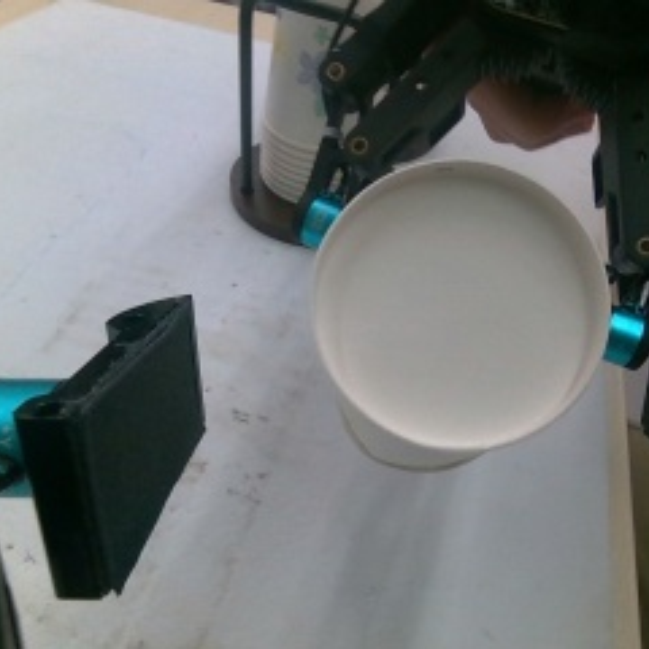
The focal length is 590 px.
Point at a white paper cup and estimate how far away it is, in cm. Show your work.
Position in the image: (463, 287)
Edges: (411, 169), (509, 441)
Apparent size = sqrt((509 - 411)**2 + (441 - 169)**2) = 289 px
Real size ~ 6.7 cm
Distance from the camera = focal length * real size / apparent size = 590 * 6.7 / 289 = 13.7 cm
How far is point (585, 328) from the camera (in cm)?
13.8
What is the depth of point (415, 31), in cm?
16.3
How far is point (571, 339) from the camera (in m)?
0.14
